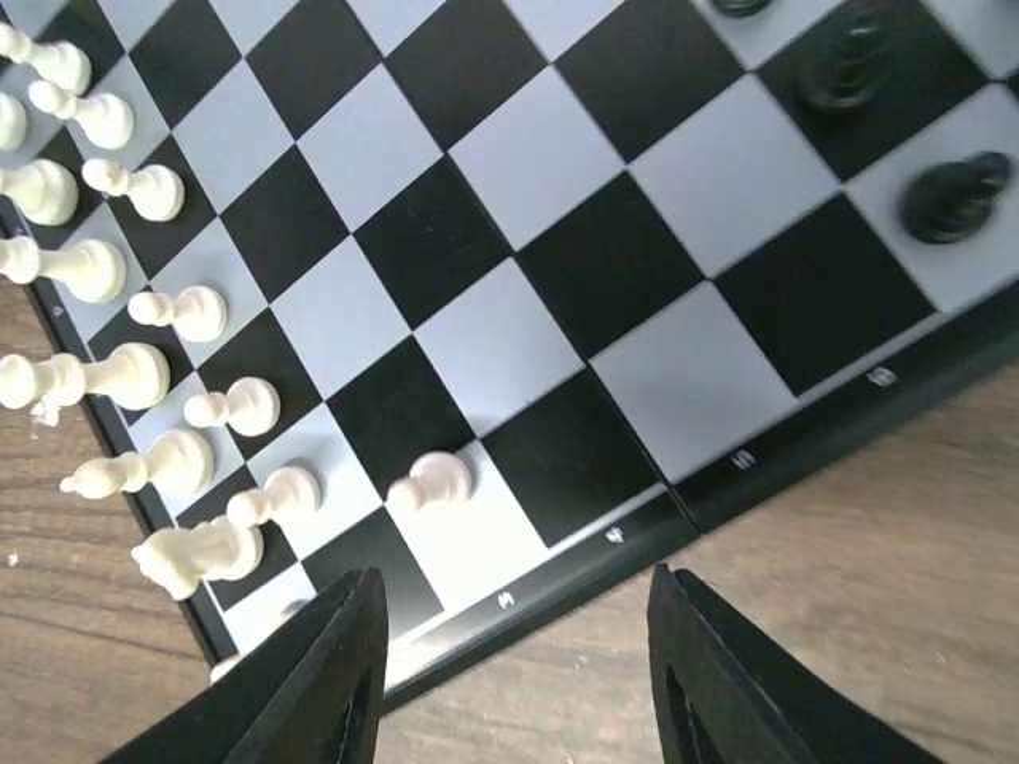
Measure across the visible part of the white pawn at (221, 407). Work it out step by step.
True span ≈ 2.4 cm
Edge pixels: (183, 407), (279, 407)
Span in pixels = 279 - 183 = 96 px
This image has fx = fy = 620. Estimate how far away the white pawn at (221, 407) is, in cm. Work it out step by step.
Distance = focal length · true span / span in pixels = 620 · 2.4 / 96 = 15.5 cm
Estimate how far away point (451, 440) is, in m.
0.154
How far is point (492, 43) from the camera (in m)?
0.149
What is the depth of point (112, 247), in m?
0.184
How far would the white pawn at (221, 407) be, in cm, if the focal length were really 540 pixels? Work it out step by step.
Distance = focal length · true span / span in pixels = 540 · 2.4 / 96 = 13.5 cm
